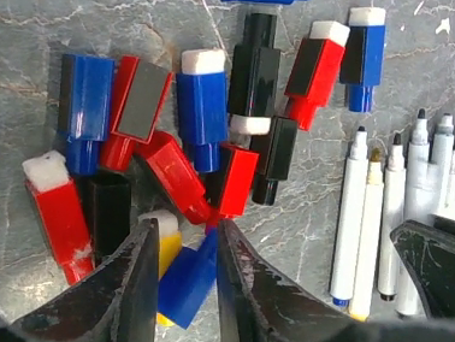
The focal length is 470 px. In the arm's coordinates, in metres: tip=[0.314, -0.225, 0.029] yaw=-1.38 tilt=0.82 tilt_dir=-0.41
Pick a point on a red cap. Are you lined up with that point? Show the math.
Red cap: pixel (164, 157)
Spot straight below the gripper: (172, 221)
Offset right in the image ≈ -0.005 m
Offset up in the image ≈ 0.022 m
Image right, in the arm's axes = (cos(yaw), sin(yaw)) = (cos(-1.38), sin(-1.38)) = (0.190, -0.982)
Image up, in the arm's axes = (-sin(yaw), cos(yaw)) = (0.982, 0.190)
Move = offset right × image right + offset up × image up = -0.005 × (0.190, -0.982) + 0.022 × (0.982, 0.190) = (0.021, 0.009) m
Goal = tip + move = (0.314, -0.225) + (0.021, 0.009) = (0.335, -0.216) m
Distance to move = √(0.021² + 0.009²) = 0.023 m
Lined up (within 0.02 m)? 0.023 ≥ 0.02, so no
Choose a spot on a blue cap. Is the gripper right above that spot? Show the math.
Blue cap: pixel (81, 152)
Spot straight below the gripper: (172, 221)
Offset right in the image ≈ -0.031 m
Offset up in the image ≈ 0.026 m
Image right, in the arm's axes = (cos(yaw), sin(yaw)) = (cos(-1.38), sin(-1.38)) = (0.190, -0.982)
Image up, in the arm's axes = (-sin(yaw), cos(yaw)) = (0.982, 0.190)
Move = offset right × image right + offset up × image up = -0.031 × (0.190, -0.982) + 0.026 × (0.982, 0.190) = (0.020, 0.035) m
Goal = tip + move = (0.314, -0.225) + (0.020, 0.035) = (0.334, -0.190) m
Distance to move = √(0.020² + 0.035²) = 0.040 m
Lined up (within 0.02 m)? 0.040 ≥ 0.02, so no
